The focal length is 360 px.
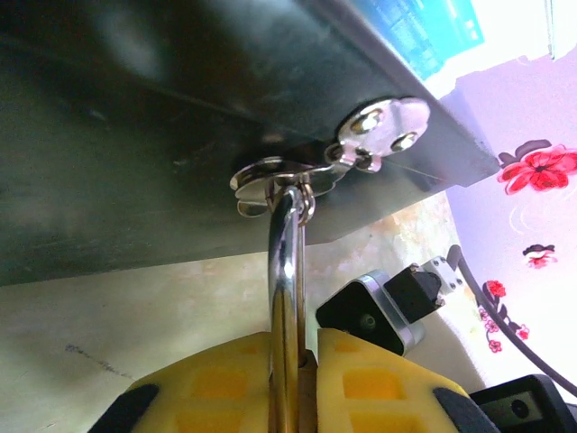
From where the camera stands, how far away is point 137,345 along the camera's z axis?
11.8 centimetres

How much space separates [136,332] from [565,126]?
669mm

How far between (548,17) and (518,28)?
2.2 cm

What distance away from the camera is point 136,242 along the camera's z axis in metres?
0.09

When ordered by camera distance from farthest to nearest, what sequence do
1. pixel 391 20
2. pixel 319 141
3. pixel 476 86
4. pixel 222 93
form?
pixel 476 86 > pixel 391 20 > pixel 319 141 > pixel 222 93

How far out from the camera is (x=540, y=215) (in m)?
0.56

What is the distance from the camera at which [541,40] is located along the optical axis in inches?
12.59

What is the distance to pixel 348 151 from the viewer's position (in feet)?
0.23

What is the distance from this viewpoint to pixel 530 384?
129 mm

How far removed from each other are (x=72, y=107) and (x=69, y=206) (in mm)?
28

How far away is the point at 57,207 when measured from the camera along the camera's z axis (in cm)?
6.3

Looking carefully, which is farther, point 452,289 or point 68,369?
point 452,289

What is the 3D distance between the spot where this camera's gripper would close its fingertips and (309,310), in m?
0.11

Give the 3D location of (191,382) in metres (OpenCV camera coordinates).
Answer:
(-0.019, 0.032, 0.068)

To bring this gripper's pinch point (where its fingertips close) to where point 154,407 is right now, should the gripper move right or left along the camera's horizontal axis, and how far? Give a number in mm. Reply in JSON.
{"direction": "left", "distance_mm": 23}

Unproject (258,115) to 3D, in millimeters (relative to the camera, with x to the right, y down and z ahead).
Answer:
(-5, -15, 53)

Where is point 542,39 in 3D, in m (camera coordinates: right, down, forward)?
(0.230, -0.160, 0.318)

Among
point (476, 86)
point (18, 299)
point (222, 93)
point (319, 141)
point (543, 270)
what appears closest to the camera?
point (222, 93)

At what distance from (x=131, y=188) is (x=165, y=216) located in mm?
18

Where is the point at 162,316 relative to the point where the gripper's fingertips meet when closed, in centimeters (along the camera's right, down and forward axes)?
(-4.7, 0.6, 3.3)

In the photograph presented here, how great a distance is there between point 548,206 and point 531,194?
0.03 metres

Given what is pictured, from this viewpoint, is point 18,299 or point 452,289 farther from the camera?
point 452,289

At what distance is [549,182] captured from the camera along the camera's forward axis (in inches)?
21.81

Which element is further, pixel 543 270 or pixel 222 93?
pixel 543 270

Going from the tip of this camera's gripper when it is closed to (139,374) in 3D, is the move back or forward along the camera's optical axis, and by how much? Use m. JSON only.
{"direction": "forward", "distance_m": 0.021}

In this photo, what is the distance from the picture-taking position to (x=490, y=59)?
35.4 cm
